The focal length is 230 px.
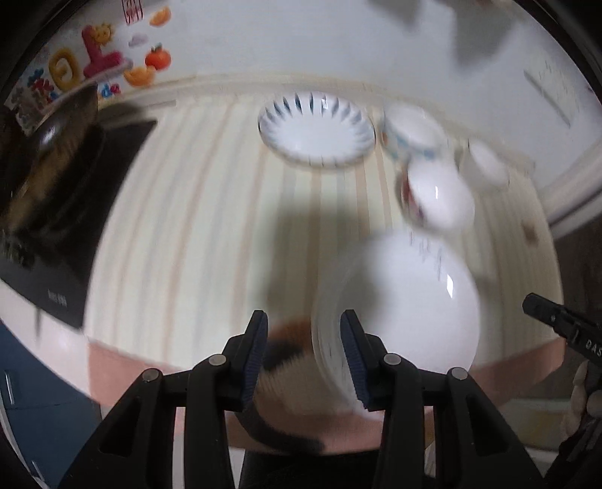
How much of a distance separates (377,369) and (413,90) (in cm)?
48.3

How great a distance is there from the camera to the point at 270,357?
226 millimetres

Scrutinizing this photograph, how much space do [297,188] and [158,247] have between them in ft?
0.651

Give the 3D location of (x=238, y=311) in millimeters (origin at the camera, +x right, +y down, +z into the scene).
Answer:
(-70, 62, 239)

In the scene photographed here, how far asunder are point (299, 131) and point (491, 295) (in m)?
0.412

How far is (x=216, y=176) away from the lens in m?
0.292

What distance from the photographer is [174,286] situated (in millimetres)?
239

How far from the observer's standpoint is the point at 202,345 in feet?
0.729

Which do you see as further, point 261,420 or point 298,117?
point 298,117

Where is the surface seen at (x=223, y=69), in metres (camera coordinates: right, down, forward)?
(-0.148, -0.348, 0.308)

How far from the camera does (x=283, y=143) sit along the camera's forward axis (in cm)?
32.0

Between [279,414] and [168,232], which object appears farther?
[168,232]

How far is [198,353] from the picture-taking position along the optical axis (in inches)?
8.58

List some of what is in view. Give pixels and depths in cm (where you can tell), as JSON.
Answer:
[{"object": "black induction hob", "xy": [85, 210]}, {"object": "patterned bowl", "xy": [410, 132], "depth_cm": 29.4}, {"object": "blue-patterned plate", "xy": [316, 130], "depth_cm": 33.7}, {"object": "large white plate", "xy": [410, 300], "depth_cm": 24.1}, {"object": "white bowl", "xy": [436, 196], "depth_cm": 29.2}]

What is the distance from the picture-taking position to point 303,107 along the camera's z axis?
341mm

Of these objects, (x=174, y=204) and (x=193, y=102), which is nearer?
(x=174, y=204)

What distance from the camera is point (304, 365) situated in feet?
0.738

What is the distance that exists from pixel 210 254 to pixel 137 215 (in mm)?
138
